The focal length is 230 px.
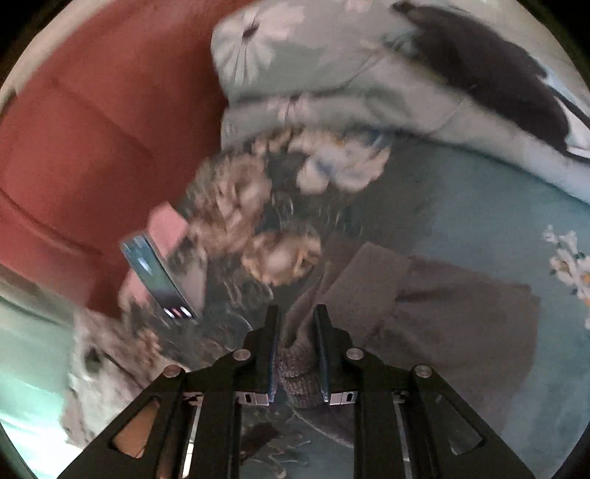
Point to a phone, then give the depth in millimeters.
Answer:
(159, 279), 293 millimeters

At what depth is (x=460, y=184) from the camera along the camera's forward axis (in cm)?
23.8

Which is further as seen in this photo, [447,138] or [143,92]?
[143,92]

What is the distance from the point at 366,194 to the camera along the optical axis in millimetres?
301

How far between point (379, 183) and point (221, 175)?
1.106ft

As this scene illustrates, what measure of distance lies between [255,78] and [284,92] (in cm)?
7.0

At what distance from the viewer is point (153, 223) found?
1.476 feet

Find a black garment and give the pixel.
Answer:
(486, 70)

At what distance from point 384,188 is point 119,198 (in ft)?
1.712

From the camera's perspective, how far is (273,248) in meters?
0.338

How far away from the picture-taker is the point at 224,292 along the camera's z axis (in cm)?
34.8

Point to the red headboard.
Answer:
(74, 140)

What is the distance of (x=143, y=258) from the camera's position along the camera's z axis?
27.7 cm

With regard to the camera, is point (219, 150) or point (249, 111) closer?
point (249, 111)

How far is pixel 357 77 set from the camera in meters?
0.272

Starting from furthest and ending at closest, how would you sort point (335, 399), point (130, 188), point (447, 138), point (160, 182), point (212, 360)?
1. point (160, 182)
2. point (130, 188)
3. point (212, 360)
4. point (447, 138)
5. point (335, 399)

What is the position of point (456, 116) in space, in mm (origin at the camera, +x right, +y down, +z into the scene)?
(226, -194, 216)

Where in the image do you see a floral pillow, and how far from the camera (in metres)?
(332,66), 0.276 metres

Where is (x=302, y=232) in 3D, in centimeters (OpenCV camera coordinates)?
(1.0, -3.2, 32.6)

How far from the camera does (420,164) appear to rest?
27.6 cm

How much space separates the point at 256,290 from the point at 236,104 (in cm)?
42.9
